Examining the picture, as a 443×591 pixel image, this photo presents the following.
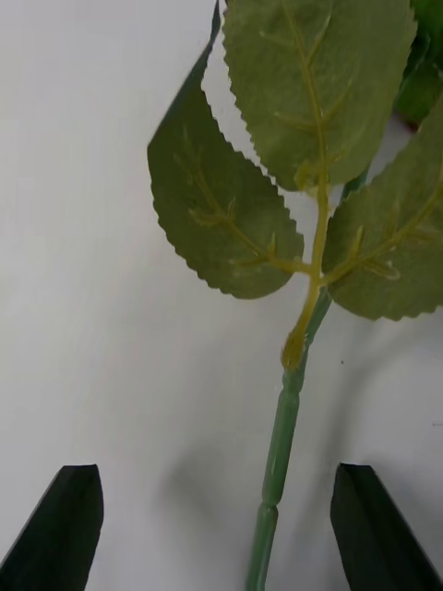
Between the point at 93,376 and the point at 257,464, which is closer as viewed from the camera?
the point at 257,464

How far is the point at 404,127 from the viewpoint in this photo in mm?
126

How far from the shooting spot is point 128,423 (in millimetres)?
136

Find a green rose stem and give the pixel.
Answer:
(277, 471)

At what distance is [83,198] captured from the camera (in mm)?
164

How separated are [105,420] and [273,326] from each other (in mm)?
74

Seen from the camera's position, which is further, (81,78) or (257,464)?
(81,78)

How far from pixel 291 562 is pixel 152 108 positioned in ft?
0.599

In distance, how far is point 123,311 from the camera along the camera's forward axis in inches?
5.74

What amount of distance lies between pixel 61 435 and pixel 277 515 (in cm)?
8.8

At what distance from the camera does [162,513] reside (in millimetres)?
125

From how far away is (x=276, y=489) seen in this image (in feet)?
0.361

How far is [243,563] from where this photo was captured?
4.50 inches

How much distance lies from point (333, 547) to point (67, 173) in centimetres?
18.1

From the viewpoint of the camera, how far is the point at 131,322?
14.4 centimetres

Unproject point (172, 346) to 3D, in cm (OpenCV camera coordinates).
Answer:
(-1.8, 1.9, 13.6)

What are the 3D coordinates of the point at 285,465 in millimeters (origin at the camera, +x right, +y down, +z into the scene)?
(21, 53, 112)

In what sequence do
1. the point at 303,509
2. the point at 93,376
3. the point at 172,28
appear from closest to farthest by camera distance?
the point at 303,509, the point at 93,376, the point at 172,28
